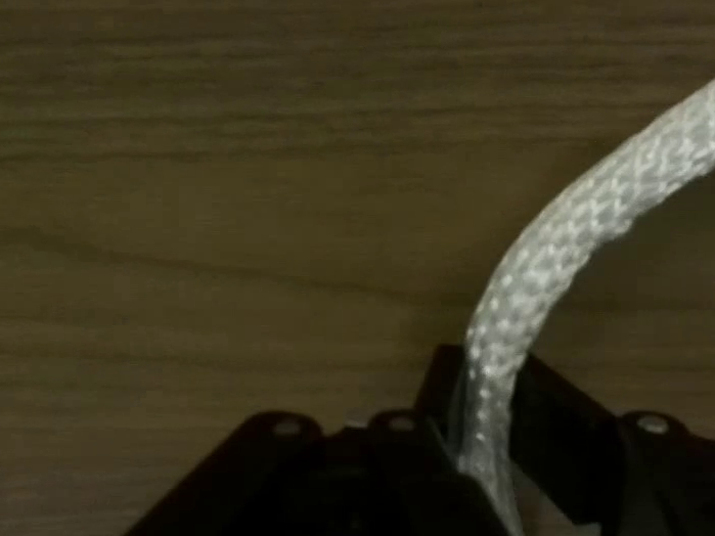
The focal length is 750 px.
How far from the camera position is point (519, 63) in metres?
0.17

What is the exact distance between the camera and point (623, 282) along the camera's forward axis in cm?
18.2

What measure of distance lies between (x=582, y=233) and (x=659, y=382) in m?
0.06

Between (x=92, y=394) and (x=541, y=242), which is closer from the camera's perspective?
(x=541, y=242)

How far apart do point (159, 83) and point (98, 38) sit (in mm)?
16

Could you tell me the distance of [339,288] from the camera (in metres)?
0.18

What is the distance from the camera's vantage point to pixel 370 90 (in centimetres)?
16.9

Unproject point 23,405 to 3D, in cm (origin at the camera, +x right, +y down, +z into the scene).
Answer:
(-8.8, 3.6, 19.6)

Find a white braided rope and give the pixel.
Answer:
[639,173]

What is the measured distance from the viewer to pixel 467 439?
161mm

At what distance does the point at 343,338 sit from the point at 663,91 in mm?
93

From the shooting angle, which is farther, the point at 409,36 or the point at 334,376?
the point at 334,376

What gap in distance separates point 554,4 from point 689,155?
0.04 m

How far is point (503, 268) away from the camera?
158 millimetres

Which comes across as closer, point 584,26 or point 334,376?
point 584,26

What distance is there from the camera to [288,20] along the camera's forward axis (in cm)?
16.4

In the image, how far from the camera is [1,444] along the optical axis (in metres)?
0.20

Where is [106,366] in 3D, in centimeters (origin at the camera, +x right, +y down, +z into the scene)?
(-6.5, 2.6, 19.2)
